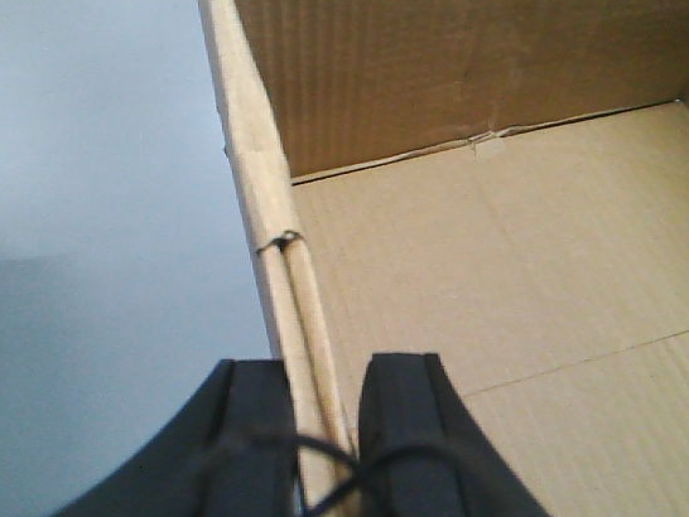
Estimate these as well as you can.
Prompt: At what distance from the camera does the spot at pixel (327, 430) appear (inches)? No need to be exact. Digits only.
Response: 4

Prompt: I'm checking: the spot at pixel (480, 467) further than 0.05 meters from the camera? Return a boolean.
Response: True

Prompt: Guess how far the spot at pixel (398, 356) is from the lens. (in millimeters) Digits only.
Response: 106

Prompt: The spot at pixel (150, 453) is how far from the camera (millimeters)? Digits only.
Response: 82

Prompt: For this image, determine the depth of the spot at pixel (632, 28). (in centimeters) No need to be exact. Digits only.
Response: 33

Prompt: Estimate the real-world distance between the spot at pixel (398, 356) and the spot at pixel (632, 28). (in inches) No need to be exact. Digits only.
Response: 12

